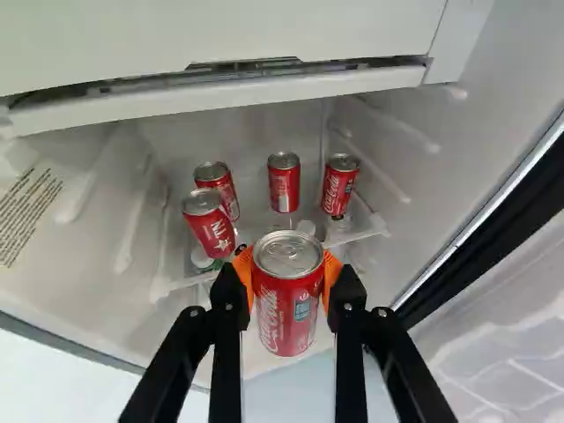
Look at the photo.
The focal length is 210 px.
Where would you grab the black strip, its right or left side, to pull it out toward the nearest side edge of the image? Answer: right
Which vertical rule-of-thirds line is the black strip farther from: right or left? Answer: left
